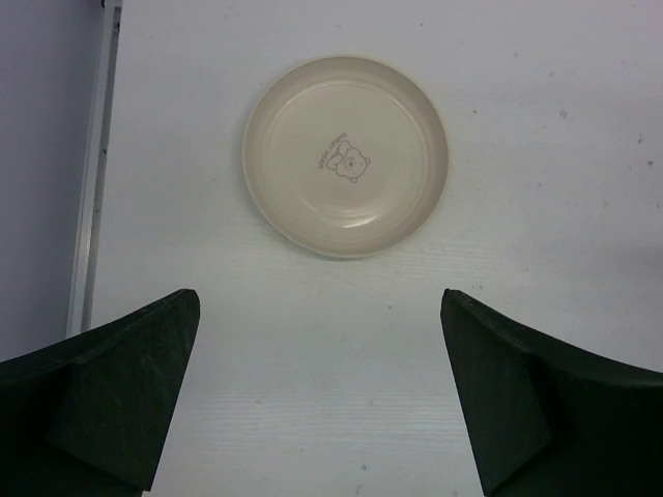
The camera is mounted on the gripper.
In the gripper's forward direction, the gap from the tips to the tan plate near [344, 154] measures 248 mm.
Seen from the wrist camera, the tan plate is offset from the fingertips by 16 mm right.
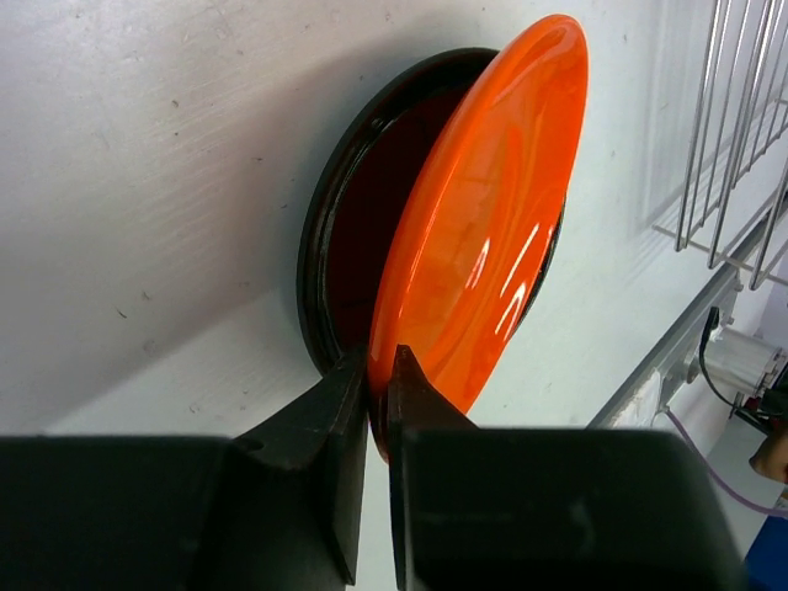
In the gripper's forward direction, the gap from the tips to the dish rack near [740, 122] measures 297 mm.
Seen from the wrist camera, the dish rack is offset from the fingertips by 302 mm right.
